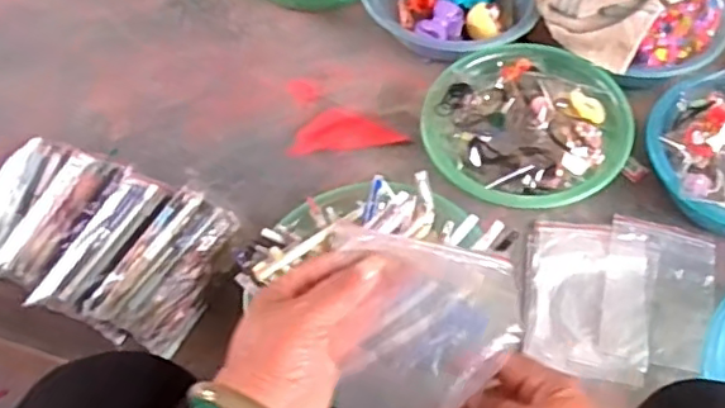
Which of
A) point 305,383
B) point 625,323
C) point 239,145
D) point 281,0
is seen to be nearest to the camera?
point 305,383

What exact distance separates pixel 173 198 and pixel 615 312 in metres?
0.478

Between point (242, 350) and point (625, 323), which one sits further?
point (625, 323)

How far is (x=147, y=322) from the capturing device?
2.490 feet

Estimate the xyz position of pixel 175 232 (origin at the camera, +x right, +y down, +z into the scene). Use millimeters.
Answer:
(-184, 29, 778)

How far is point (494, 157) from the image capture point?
78.6cm

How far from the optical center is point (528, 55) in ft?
2.811

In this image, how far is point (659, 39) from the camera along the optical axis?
82.9 centimetres

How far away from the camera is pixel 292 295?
42.5cm

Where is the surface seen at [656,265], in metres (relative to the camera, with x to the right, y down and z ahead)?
(0.322, 0.068, 0.745)

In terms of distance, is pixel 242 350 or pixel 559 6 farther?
pixel 559 6

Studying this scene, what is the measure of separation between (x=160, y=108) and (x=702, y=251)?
680mm

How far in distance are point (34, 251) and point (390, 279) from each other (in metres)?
0.506

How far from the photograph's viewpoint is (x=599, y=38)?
82.6 cm

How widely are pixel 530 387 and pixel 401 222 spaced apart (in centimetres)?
28.5

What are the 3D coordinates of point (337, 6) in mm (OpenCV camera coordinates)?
(-31, -275, 1025)

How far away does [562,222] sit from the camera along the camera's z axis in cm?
80.3

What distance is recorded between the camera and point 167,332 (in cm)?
76.8

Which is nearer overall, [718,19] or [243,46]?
[718,19]

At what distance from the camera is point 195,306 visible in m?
0.784

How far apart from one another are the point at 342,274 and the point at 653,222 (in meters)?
0.473

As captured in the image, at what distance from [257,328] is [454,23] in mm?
635

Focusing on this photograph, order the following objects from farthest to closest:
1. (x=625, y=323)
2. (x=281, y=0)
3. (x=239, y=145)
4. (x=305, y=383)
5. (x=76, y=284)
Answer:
(x=281, y=0), (x=239, y=145), (x=76, y=284), (x=625, y=323), (x=305, y=383)
